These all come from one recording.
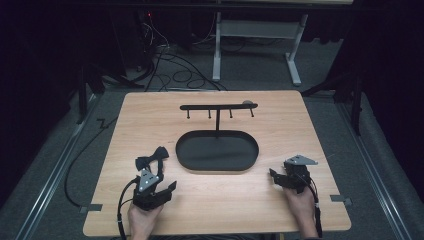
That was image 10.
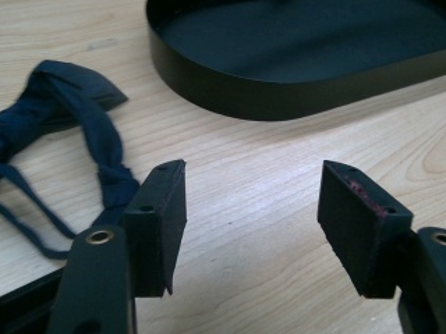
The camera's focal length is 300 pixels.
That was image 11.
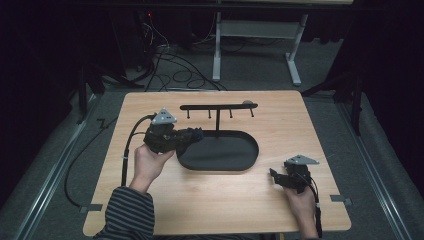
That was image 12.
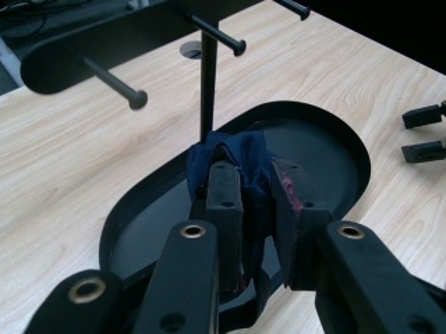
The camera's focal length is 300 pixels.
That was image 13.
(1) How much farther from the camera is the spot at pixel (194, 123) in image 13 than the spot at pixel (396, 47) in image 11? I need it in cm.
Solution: 12.7 cm
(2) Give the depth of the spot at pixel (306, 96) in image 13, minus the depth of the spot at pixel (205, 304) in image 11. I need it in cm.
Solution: 29.2 cm
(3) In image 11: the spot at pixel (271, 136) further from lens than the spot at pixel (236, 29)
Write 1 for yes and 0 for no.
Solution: 0
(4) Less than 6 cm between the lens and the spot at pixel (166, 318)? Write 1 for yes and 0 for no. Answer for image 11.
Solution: 0
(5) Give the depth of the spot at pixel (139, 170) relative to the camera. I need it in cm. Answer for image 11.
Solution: about 15.7 cm
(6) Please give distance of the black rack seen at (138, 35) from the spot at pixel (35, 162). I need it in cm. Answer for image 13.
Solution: about 24.5 cm
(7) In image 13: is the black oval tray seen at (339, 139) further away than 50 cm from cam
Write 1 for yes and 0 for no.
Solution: 0
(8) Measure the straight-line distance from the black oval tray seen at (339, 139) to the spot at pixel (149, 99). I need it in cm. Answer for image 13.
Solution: about 24.3 cm
